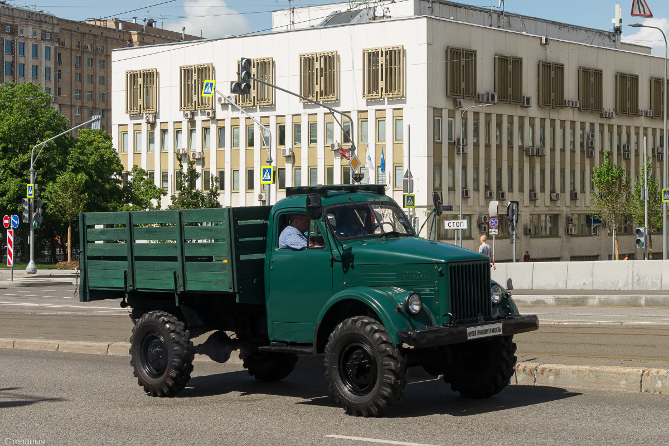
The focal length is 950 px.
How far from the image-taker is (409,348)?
31.1 feet

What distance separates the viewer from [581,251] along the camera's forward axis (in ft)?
239

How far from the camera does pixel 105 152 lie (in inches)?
2822

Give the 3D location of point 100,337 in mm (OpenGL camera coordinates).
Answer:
(-4370, -2141, -17750)

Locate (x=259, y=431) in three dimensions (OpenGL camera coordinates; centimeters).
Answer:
(-67, -186, -848)

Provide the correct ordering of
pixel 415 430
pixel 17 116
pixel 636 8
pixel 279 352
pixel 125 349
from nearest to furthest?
pixel 415 430 < pixel 279 352 < pixel 125 349 < pixel 636 8 < pixel 17 116

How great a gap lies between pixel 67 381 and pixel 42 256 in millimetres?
66147

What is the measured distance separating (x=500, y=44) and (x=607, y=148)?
1484 cm

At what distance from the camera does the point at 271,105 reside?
6806cm

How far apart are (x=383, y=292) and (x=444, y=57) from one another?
180ft

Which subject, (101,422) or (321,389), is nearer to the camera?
(101,422)

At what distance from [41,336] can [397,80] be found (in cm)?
4654

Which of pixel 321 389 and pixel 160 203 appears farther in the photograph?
pixel 160 203

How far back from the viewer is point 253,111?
227 feet

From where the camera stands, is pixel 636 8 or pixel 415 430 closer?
pixel 415 430

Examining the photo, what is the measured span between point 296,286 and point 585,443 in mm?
3621

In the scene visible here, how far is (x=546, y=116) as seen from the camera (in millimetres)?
69125

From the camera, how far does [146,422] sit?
9.08m

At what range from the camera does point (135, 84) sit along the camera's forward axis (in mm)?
74875

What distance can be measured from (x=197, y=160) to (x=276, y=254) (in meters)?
62.5

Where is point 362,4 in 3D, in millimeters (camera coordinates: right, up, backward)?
(2095, 16573, -72125)

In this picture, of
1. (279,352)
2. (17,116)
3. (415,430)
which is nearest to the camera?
(415,430)

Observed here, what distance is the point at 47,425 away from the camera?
8.82 m
